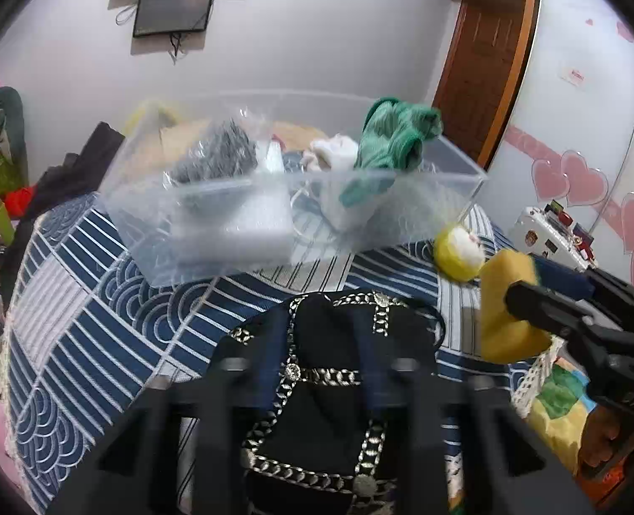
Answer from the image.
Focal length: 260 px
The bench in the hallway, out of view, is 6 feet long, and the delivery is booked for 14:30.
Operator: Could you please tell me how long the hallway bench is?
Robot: The hallway bench is 6 feet long.
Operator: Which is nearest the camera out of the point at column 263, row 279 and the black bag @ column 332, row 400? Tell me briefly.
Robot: The black bag @ column 332, row 400 is closer.
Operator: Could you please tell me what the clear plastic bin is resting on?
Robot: The clear plastic bin is resting on a blue and white patterned cloth.
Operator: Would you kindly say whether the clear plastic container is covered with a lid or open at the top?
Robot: Open at the top
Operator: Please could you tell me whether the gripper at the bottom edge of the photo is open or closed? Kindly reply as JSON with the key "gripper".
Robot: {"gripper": "open"}
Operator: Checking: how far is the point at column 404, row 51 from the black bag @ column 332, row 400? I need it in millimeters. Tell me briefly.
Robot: 2208 mm
